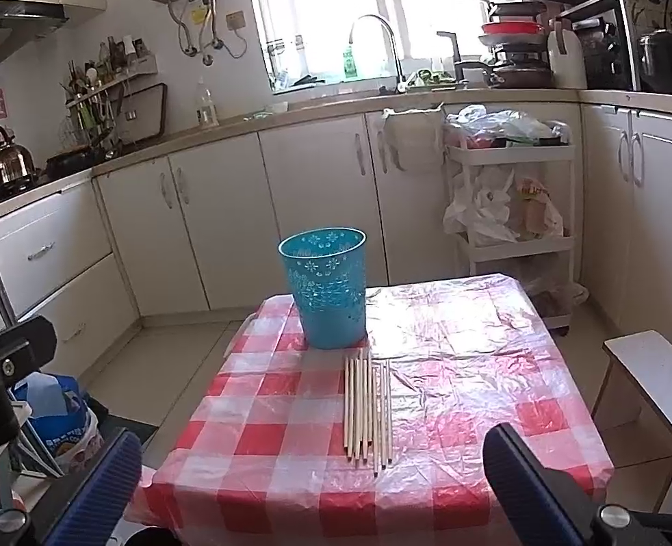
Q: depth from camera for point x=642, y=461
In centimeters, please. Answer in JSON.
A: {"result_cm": 73.8}
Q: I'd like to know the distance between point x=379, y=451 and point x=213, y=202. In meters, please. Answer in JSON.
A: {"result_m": 1.289}
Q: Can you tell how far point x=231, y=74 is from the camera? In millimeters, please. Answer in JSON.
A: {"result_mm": 1816}
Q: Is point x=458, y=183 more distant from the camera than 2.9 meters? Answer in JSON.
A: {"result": false}
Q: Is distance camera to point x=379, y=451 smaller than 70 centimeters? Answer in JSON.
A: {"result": true}
